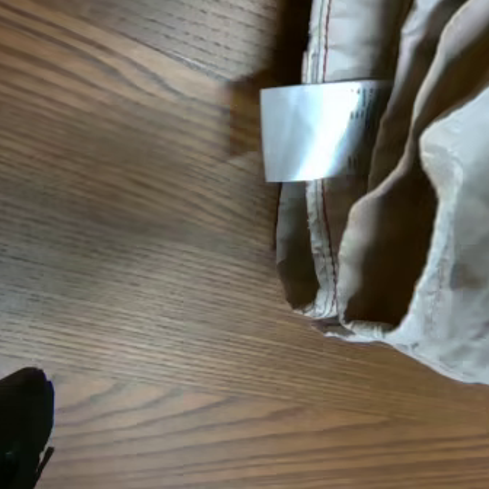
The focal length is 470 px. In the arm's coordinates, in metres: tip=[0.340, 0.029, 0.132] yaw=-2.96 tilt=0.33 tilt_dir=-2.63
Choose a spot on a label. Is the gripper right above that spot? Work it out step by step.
Label: at (300, 154)
Going straight down, the gripper lands at: (181, 198)
Offset right in the image ≈ 0.046 m
Offset up in the image ≈ 0.025 m
Image right, in the arm's axes = (cos(yaw), sin(yaw)) = (cos(-2.96), sin(-2.96)) = (-0.984, -0.181)
Image up, in the arm's axes = (-sin(yaw), cos(yaw)) = (0.181, -0.984)
Move = offset right × image right + offset up × image up = 0.046 × (-0.984, -0.181) + 0.025 × (0.181, -0.984) = (-0.041, -0.033) m
New position = tip + move = (0.340, 0.029) + (-0.041, -0.033) = (0.299, -0.004) m
Length of the move = √((-0.041)² + (-0.033)²) = 0.053 m
Lined up (within 0.02 m)? 0.053 ≥ 0.02, so no
